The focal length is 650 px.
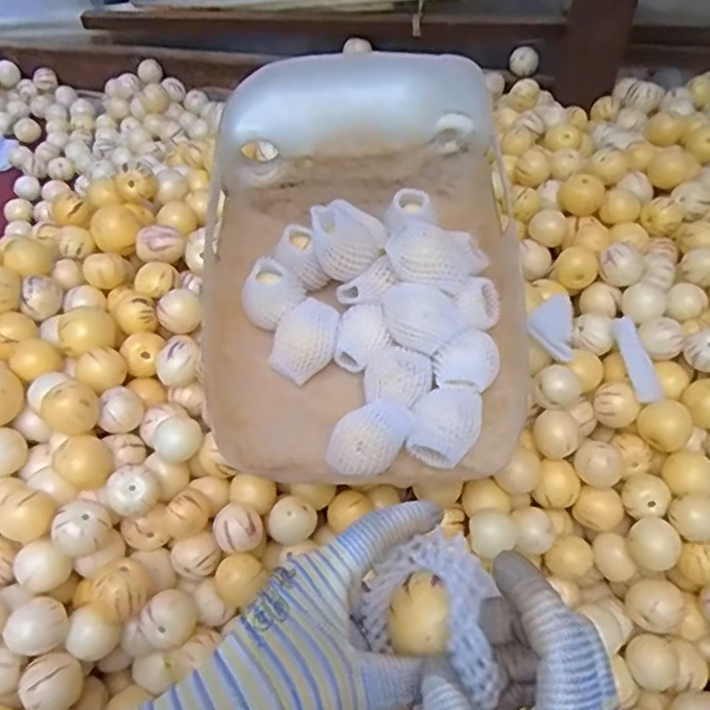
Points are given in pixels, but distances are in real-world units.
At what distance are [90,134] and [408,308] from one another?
1.173 m

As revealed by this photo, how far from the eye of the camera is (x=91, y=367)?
76.7cm

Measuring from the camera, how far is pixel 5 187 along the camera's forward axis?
4.814ft

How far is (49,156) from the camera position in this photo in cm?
146.6

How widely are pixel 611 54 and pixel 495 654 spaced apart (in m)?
1.197

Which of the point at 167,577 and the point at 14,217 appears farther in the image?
the point at 14,217

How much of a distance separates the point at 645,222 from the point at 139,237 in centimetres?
71.5

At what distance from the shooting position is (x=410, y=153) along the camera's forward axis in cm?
79.8

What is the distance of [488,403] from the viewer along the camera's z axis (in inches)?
28.48

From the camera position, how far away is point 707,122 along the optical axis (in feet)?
3.401

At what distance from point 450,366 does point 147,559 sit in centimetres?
40.5

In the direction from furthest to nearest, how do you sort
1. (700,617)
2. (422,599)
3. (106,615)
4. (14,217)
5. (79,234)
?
(14,217) → (79,234) → (700,617) → (106,615) → (422,599)

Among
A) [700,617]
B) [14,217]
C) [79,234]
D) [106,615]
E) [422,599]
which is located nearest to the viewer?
[422,599]

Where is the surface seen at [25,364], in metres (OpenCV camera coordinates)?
(-0.394, 0.012, 0.776)

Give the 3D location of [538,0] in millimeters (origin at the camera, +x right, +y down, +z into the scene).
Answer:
(352, -681, 1245)

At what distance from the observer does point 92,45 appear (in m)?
1.578

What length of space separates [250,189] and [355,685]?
2.119ft

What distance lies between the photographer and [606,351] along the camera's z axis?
831 mm

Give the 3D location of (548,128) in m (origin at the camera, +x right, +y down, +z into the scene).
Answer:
(0.326, -0.382, 1.091)

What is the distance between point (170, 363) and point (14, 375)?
172 millimetres

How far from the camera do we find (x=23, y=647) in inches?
24.99

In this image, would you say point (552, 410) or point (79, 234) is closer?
point (552, 410)

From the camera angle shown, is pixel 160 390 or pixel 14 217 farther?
pixel 14 217
